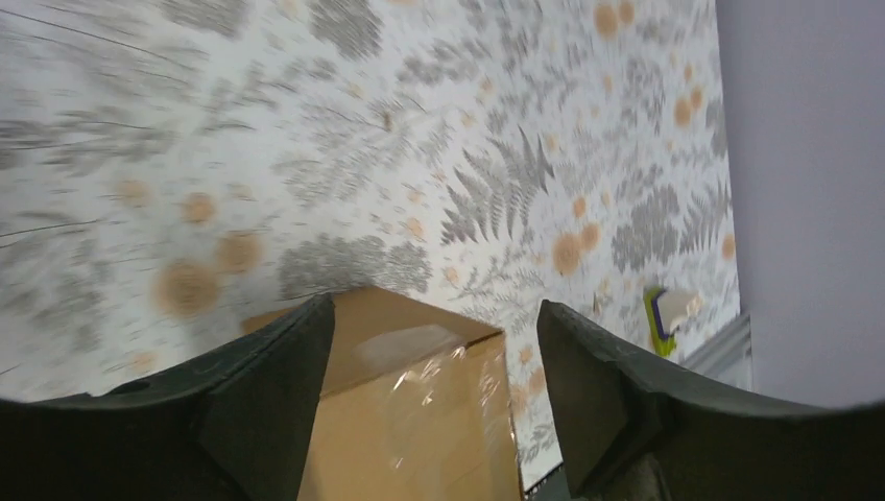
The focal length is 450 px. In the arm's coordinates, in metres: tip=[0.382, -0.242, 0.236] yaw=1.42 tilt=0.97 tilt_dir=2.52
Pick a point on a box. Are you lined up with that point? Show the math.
Box: pixel (413, 427)
Going straight down, the gripper lands at: (278, 269)
Gap right in the image ≈ 0.025 m
Gap up in the image ≈ -0.068 m
Image right, in the arm's axes = (cos(yaw), sin(yaw)) = (cos(1.42), sin(1.42)) = (0.150, 0.989)
Image up, in the arm's axes = (-sin(yaw), cos(yaw)) = (-0.989, 0.150)
Move = gap right × image right + gap up × image up = 0.025 × (0.150, 0.989) + (-0.068) × (-0.989, 0.150) = (0.071, 0.015) m
Target = tip + move = (0.382, -0.242) + (0.071, 0.015) = (0.453, -0.227) m
Length of the move = √(0.071² + 0.015²) = 0.073 m
Lined up (within 0.02 m)? 0.073 ≥ 0.02, so no
